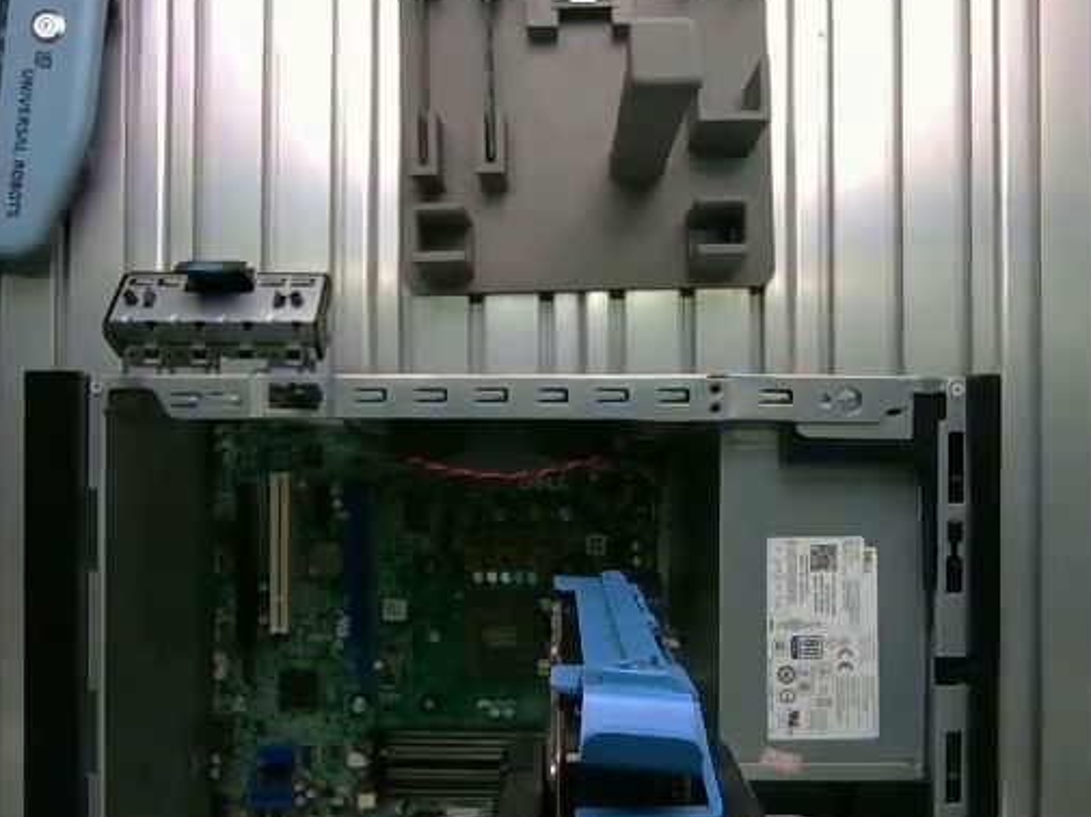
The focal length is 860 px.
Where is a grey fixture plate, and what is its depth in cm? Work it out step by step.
Location: (590, 111)
Endpoints: (401, 106), (769, 102)
Apparent span = √((769 - 401)² + (106 - 102)²) = 368 px
True span ≈ 20.2 cm
Depth = focal length · true span / apparent span = 860 · 20.2 / 368 = 47.2 cm
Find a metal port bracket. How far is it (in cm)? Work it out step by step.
Location: (219, 314)
Endpoints: (104, 317), (325, 317)
Apparent span = 325 - 104 = 221 px
True span ≈ 9.1 cm
Depth = focal length · true span / apparent span = 860 · 9.1 / 221 = 35.4 cm
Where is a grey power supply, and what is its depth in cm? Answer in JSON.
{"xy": [822, 632], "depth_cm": 32.6}
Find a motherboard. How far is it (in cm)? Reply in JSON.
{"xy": [441, 632], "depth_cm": 46.7}
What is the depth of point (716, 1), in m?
0.481
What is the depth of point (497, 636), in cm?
46.6
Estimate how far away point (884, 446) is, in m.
0.324
